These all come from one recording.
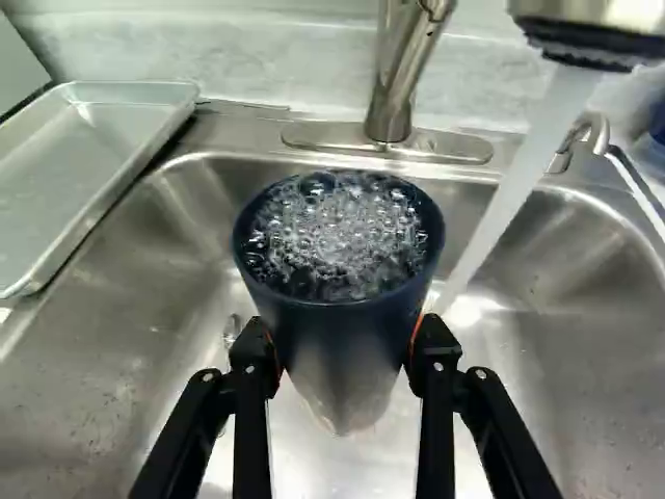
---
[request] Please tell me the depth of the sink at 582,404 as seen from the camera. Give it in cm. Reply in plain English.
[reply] The distance between the lens and the sink at 582,404 is 26.9 centimeters.
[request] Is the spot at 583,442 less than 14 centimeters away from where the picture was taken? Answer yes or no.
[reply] No.
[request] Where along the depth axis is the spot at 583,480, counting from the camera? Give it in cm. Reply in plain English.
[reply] The distance from the camera to the spot at 583,480 is 24.5 centimeters.
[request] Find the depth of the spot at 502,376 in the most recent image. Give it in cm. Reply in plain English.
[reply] Measured from the camera, the spot at 502,376 in the most recent image is 35.5 centimeters away.
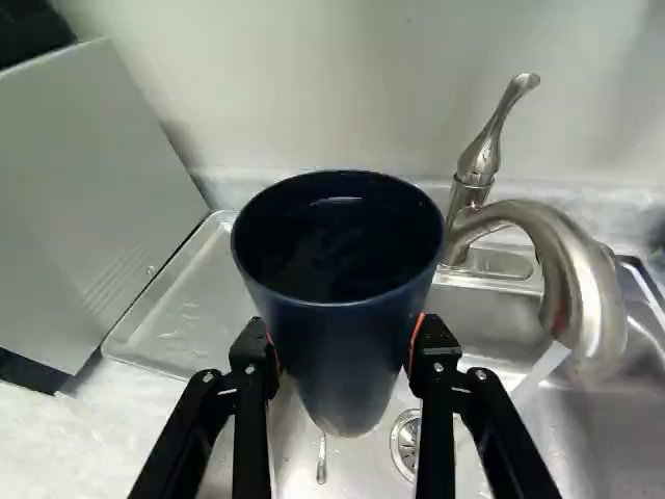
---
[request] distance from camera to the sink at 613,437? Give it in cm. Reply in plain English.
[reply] The sink at 613,437 has a depth from the camera of 34.4 centimeters.
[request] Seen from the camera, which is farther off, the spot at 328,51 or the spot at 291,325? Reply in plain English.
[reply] Of the spot at 328,51 and the spot at 291,325, the one with the larger depth is the spot at 328,51.
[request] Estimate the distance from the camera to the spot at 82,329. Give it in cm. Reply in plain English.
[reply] The spot at 82,329 lies at roughly 32.2 centimeters from the camera.
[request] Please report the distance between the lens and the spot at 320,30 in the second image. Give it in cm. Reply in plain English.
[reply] The spot at 320,30 in the second image appears at a camera distance of 31.7 centimeters.
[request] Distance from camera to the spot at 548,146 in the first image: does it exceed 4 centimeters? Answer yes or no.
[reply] Yes.
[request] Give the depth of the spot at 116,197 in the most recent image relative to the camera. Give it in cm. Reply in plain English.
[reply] The distance from the camera to the spot at 116,197 in the most recent image comes out to 34.4 centimeters.
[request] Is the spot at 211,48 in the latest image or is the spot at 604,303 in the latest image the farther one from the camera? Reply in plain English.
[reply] When the spot at 211,48 in the latest image and the spot at 604,303 in the latest image are compared by camera distance, the farther is the spot at 211,48 in the latest image.
